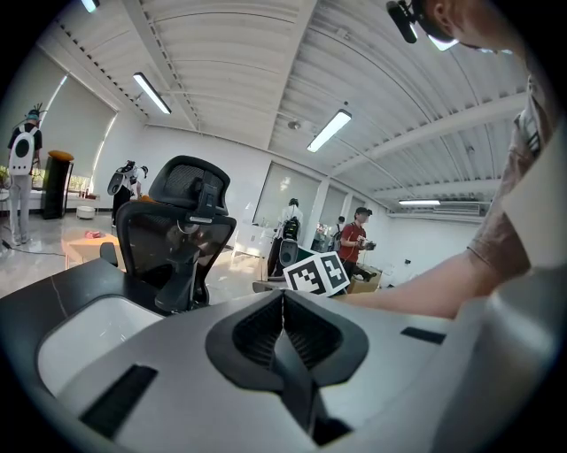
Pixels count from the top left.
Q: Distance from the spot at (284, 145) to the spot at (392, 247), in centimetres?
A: 488
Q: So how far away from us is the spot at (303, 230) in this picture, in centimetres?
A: 377
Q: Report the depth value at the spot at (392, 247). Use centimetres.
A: 402
